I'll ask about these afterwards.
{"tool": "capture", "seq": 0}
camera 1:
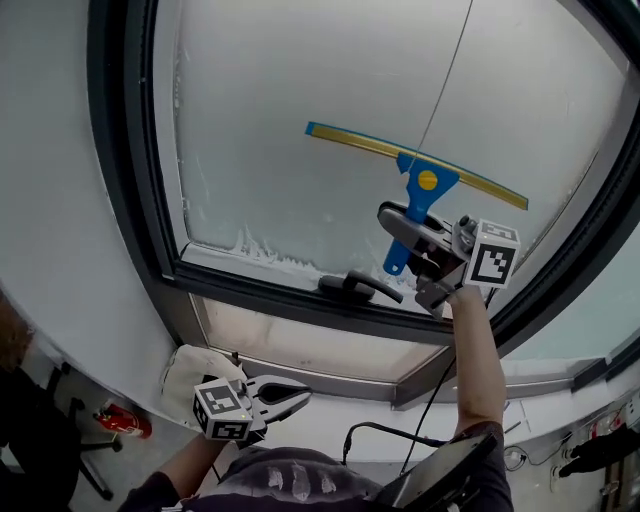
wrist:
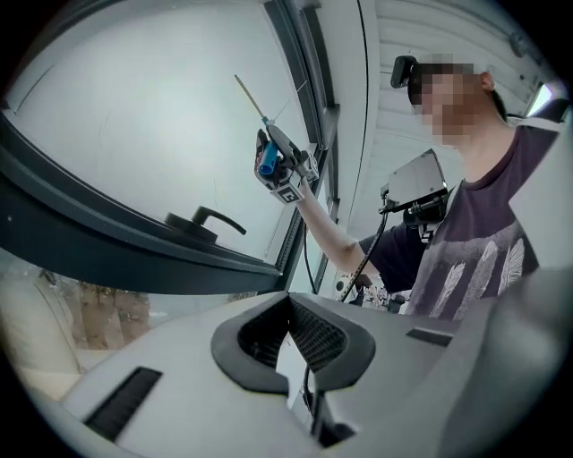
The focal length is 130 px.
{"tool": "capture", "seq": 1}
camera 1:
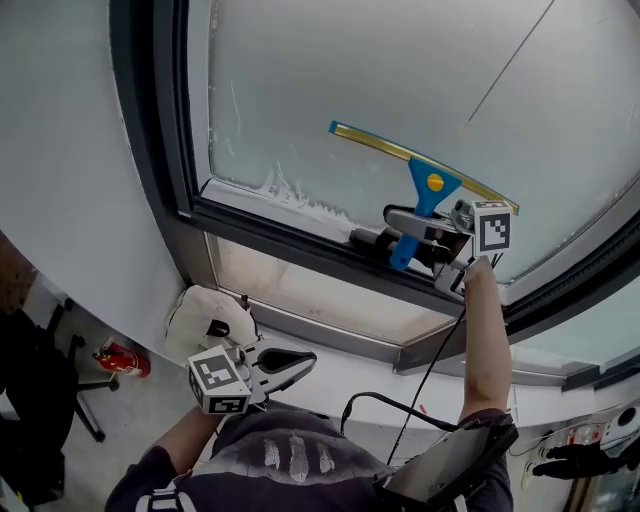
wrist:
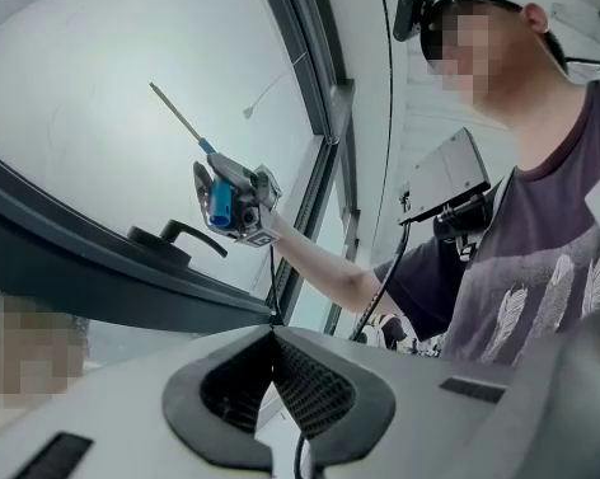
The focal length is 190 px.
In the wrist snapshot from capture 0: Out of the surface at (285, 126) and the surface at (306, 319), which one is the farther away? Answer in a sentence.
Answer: Comparing how far the surface at (285, 126) and the surface at (306, 319) are from the camera, the farther is the surface at (285, 126).
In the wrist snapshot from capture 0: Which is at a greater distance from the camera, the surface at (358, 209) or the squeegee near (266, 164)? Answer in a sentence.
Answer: For the surface at (358, 209) versus the squeegee near (266, 164), the deeper object is the surface at (358, 209).
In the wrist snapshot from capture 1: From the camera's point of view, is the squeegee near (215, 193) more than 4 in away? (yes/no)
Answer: Yes
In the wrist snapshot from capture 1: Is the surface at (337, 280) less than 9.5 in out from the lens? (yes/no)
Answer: No
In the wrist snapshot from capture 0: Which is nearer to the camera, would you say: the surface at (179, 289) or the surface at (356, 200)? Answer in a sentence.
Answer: Looking at the surface at (179, 289) and the surface at (356, 200), the camera sits closer to the surface at (179, 289).
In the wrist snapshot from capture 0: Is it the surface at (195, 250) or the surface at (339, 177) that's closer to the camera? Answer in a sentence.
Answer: Measured from the camera, the closer of the surface at (195, 250) and the surface at (339, 177) is the surface at (195, 250).
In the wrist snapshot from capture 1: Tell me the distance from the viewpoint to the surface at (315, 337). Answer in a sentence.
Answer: The camera is separated from the surface at (315, 337) by 4 in.
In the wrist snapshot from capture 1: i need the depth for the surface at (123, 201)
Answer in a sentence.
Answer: The estimated depth of the surface at (123, 201) from the camera is 8 in.
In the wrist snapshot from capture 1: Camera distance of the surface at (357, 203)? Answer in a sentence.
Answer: The camera sees the surface at (357, 203) at a depth of 97 in.
